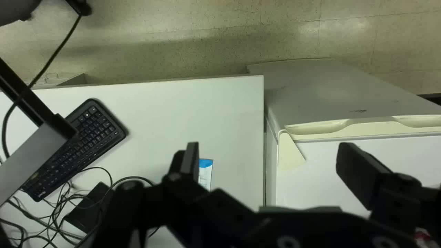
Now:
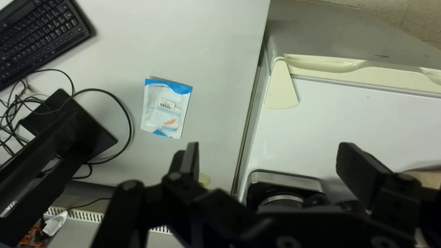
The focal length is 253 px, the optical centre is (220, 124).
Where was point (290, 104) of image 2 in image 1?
[299, 163]
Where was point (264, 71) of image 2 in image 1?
[270, 137]
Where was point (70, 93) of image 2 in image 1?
[109, 185]
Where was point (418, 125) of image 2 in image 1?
[407, 159]
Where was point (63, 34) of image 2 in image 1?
[103, 139]
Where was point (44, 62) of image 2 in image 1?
[87, 164]
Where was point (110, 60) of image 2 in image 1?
[141, 151]
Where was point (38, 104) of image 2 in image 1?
[81, 199]
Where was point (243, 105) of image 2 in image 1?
[258, 165]
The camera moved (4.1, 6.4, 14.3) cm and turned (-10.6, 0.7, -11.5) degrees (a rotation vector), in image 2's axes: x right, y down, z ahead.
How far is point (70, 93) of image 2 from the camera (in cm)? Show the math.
Same point in image 1: (109, 185)
Lens distortion: small
With the camera's turn undone = (109, 185) rotated by (10.6, -0.7, 11.5) degrees = (102, 114)
Shift in x = 102 − 70 = 32 px
Pixels from centre = 102 − 220 = -118 px
Depth = (focal length × move right − pixels from centre × move ahead) / shift = (253 × 4.1 − (-118) × 14.3) / 32 = (1037.3 − (-1687.4)) / 32 = 2724.7 / 32 = 85.1 cm
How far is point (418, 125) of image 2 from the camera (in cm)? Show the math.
Same point in image 1: (407, 159)
Lens distortion: small
With the camera's turn undone = (407, 159) rotated by (10.6, -0.7, 11.5) degrees = (393, 147)
Shift in x = 393 − 418 = -25 px
Pixels from centre = 393 − 220 = 173 px
Depth = (focal length × move right − pixels from centre × move ahead) / shift = (253 × 4.1 − 173 × 14.3) / (-25) = (1037.3 − 2473.9) / (-25) = -1436.6 / (-25) = 57.5 cm
